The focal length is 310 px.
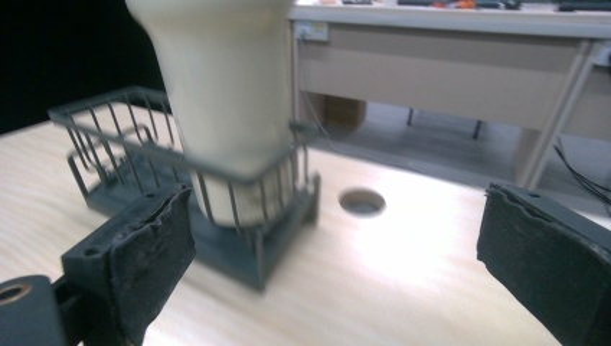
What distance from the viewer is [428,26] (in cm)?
126.5

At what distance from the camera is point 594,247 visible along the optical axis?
5.9cm

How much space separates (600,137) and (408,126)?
1.06 metres

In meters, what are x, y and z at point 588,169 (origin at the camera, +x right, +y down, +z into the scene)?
(1.456, -0.018, 1.596)

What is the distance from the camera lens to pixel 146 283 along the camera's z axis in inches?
2.61

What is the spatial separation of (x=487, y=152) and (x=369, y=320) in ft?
6.25

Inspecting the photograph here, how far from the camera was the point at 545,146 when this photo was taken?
127.0 cm

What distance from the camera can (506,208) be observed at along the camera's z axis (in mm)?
79

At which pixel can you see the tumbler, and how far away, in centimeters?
[226,92], 18.1 centimeters

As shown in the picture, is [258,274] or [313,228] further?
[313,228]

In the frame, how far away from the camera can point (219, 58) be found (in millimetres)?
170

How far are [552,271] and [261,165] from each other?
167 mm

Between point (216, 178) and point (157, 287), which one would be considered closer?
point (157, 287)

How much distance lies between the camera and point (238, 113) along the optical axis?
18.9 cm

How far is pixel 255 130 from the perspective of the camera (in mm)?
199

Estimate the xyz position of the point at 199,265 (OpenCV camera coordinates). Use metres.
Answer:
(-0.089, 0.078, 0.263)

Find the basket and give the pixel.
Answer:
[114,144]

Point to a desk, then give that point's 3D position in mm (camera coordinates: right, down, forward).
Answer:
[461, 49], at (639, -502, 1269)

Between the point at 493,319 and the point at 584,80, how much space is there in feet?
4.26

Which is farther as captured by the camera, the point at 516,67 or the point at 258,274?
the point at 516,67
